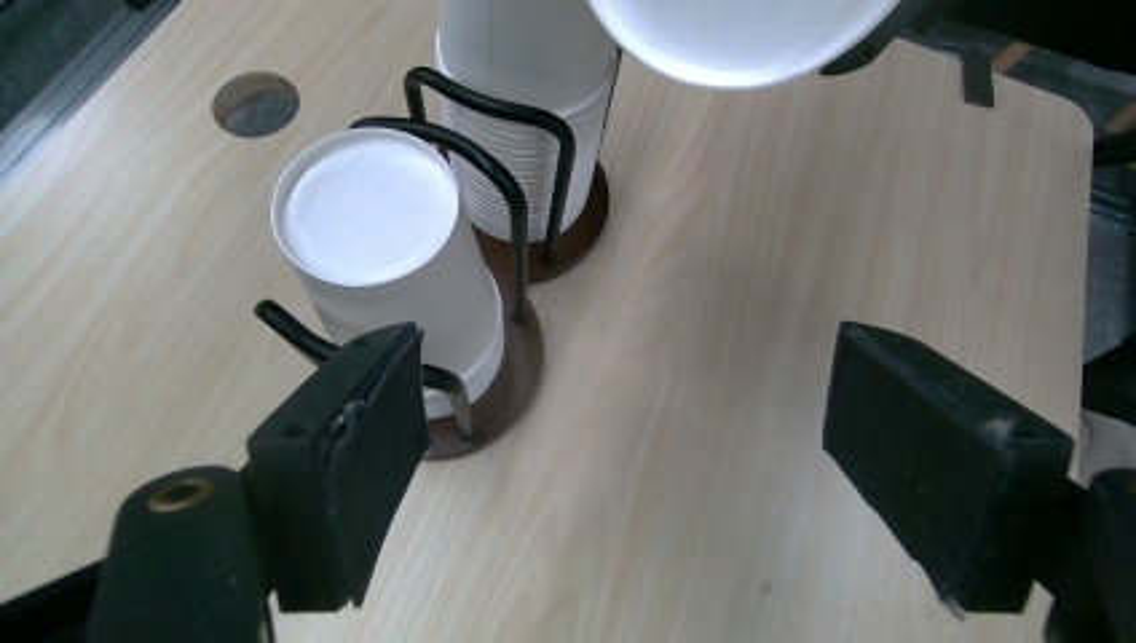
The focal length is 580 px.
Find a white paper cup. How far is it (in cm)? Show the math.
Pixel: (376, 242)
Endpoints: (313, 303), (473, 241)
Size in the image = √((473 − 313)² + (303 − 241)²) = 172 px
Physical size ≈ 5.2 cm
Distance from the camera = focal length × physical size / size in the image = 580 × 5.2 / 172 = 17.5 cm
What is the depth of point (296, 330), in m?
0.170
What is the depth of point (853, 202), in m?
0.366
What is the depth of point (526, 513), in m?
0.282
